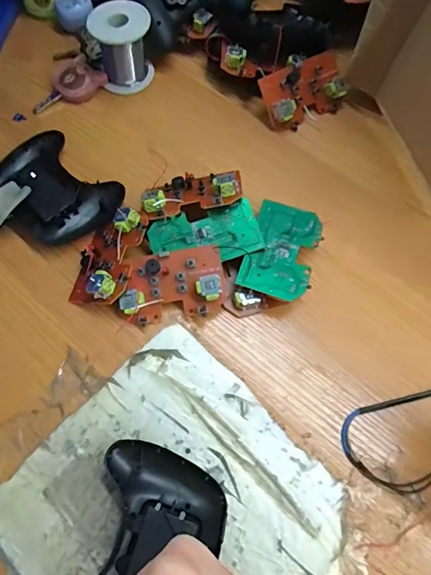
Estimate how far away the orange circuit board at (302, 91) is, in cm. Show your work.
Edges: (264, 108), (342, 79)
Actual size ≈ 8.4 cm
Size in pixels = √((342 − 264)² + (108 − 79)²) = 83 px
Focal length ≈ 420 px
Distance from the camera = focal length × actual size ÷ size in pixels = 420 × 8.4 ÷ 83 = 42.5 cm
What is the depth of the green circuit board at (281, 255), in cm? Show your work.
Edges: (298, 208), (268, 296)
Actual size ≈ 7.9 cm
Size in pixels = √((298 − 268)² + (296 − 208)²) = 93 px
Distance from the camera = focal length × actual size ÷ size in pixels = 420 × 7.9 ÷ 93 = 35.7 cm
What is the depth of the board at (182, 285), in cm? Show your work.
Edges: (117, 299), (226, 281)
Actual size ≈ 9.1 cm
Size in pixels = √((226 − 117)² + (299 − 281)²) = 110 px
Distance from the camera = focal length × actual size ÷ size in pixels = 420 × 9.1 ÷ 110 = 34.7 cm
